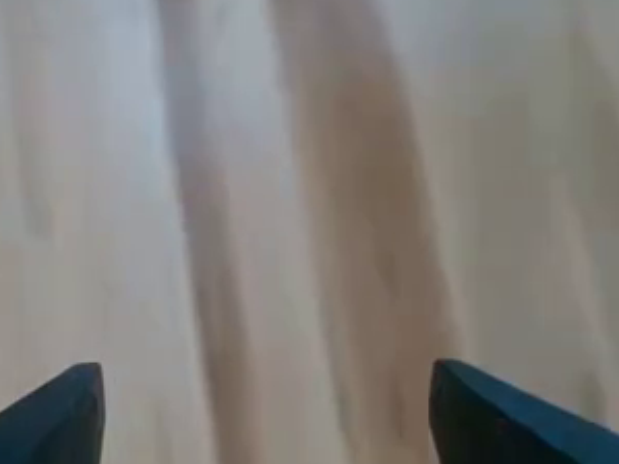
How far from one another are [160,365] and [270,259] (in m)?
0.054

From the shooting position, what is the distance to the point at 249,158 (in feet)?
0.823

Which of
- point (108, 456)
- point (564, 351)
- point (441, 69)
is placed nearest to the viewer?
point (108, 456)

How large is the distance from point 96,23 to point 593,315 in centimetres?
21.2

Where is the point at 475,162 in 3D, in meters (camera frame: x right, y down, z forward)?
(0.058, -0.025, 0.257)

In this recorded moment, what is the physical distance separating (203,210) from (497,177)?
107 mm

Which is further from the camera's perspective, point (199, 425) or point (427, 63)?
point (427, 63)

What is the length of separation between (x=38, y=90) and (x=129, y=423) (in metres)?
0.132

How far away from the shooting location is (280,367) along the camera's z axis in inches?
9.21

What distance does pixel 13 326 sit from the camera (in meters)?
0.229

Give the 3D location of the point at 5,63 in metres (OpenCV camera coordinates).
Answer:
(-0.120, -0.067, 0.253)

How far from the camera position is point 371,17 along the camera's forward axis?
0.877ft

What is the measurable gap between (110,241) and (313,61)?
102 millimetres

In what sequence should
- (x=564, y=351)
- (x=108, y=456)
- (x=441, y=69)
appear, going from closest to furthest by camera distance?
(x=108, y=456) → (x=564, y=351) → (x=441, y=69)

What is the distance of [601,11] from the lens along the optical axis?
0.898ft

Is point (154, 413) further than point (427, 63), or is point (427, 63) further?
point (427, 63)

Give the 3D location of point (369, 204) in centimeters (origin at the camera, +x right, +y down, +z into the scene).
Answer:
(2.0, -1.0, 25.0)

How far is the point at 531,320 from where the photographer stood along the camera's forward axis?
0.245m

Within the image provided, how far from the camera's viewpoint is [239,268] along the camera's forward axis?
0.241m

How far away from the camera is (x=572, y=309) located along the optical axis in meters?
0.246

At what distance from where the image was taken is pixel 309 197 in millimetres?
249

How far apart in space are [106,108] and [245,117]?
0.053m
